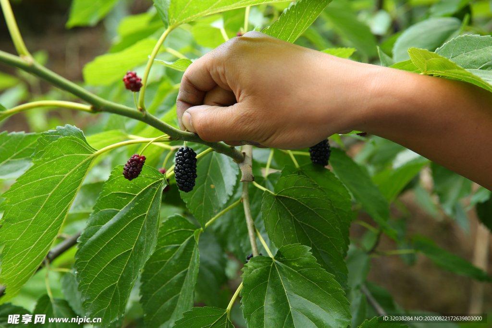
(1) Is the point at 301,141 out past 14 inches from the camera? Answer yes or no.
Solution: No
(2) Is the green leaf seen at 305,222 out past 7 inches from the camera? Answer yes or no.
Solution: Yes
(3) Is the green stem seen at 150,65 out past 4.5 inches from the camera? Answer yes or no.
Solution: Yes
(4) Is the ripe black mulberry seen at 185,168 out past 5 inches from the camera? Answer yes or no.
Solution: Yes
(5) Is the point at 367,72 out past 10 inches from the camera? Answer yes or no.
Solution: No
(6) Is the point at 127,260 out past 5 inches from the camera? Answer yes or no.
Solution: Yes
